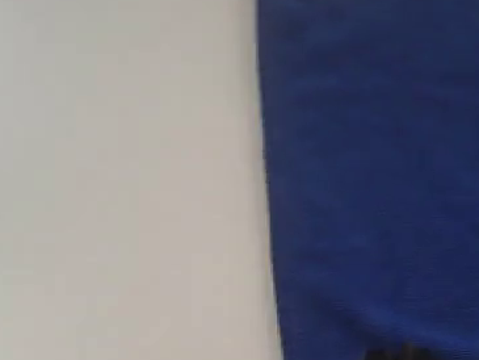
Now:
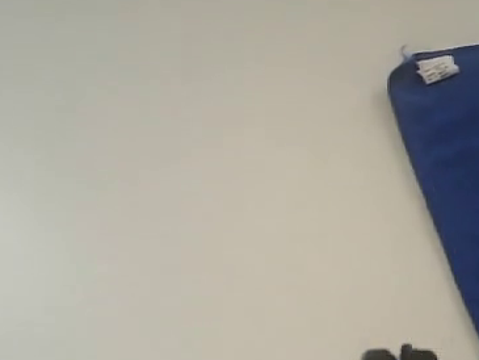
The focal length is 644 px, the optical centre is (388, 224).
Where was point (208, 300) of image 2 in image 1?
[229, 196]
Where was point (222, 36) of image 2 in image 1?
out of view
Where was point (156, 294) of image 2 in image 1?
[169, 178]
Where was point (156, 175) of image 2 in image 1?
[180, 28]
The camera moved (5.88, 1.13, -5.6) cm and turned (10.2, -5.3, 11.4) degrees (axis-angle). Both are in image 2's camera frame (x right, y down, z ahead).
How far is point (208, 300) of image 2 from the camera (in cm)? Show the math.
Same point in image 1: (229, 196)
Lens distortion: small
Corrected for the turn = (229, 196) rotated by (-10.2, 5.3, -11.4) degrees = (298, 336)
Parallax in x = 298 - 208 = 90 px
Pixels from centre = 298 - 388 = -90 px
Depth = (focal length × move right - pixels from centre × move ahead) / parallax = (644 × 5.88 - (-90) × (-5.6)) / 90 = (3786.72 - 504) / 90 = 3282.72 / 90 = 36.5 cm
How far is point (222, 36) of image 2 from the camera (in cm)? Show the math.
Same point in image 1: out of view, so can't triangulate
Depth by eye ≈ 46.4 cm
